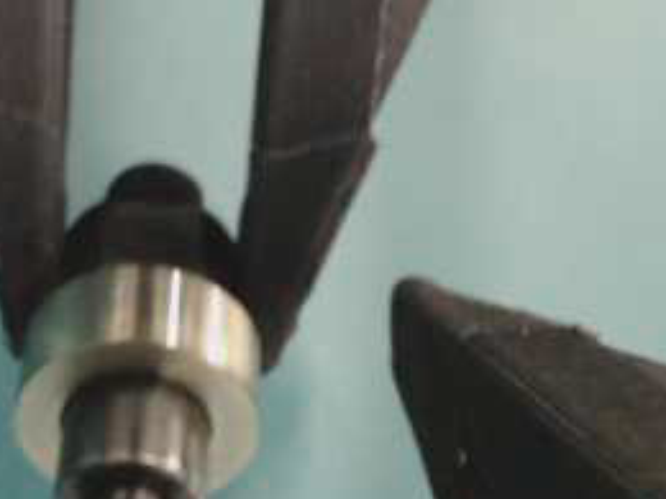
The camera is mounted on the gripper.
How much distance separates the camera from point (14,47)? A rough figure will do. Point (14,47) sits about 13cm away.
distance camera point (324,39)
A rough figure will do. Close to 13cm.
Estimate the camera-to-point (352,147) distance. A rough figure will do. Approximately 13cm.
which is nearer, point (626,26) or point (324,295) The nearer one is point (324,295).
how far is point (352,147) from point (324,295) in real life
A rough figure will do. Around 8cm, point to point.
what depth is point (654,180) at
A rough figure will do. Maybe 24cm.
